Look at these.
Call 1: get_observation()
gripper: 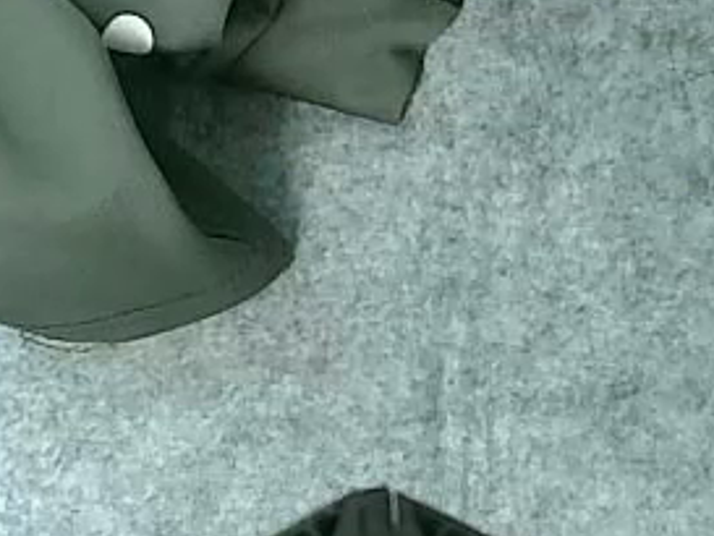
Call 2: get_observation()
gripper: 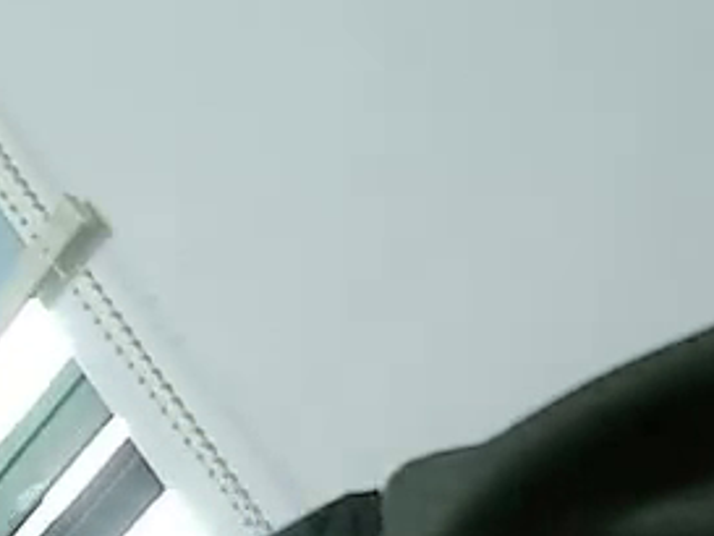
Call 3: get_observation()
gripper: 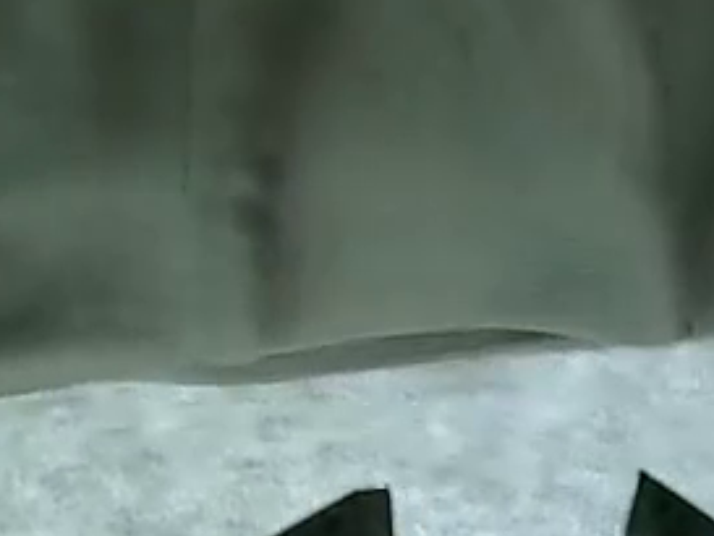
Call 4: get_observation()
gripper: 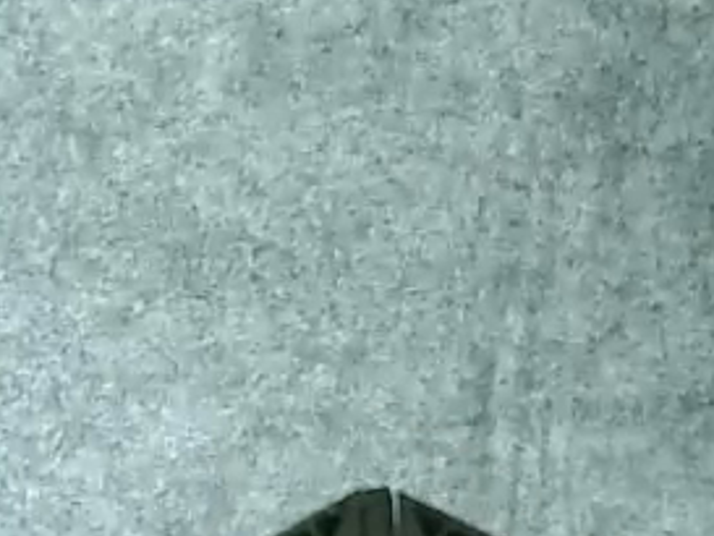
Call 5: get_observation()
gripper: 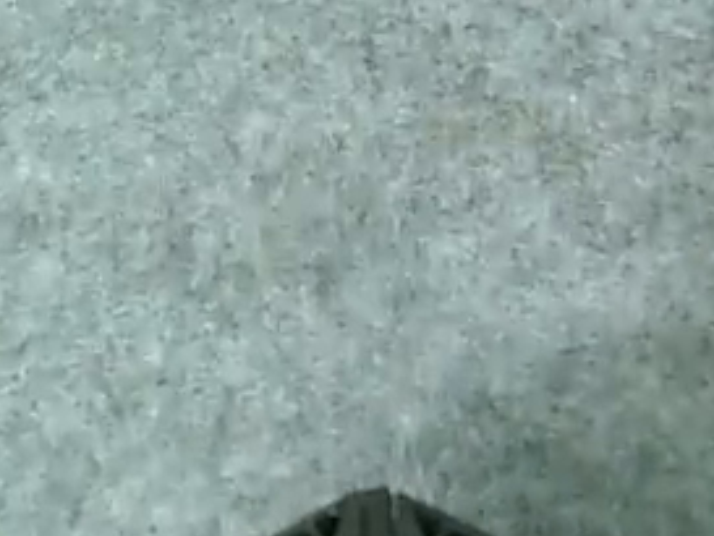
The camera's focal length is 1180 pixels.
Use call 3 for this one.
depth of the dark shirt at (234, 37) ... 17.1cm.
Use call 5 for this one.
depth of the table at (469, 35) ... 19.0cm.
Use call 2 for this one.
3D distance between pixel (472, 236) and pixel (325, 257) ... 9.2cm.
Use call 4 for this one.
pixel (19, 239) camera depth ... 25.6cm.
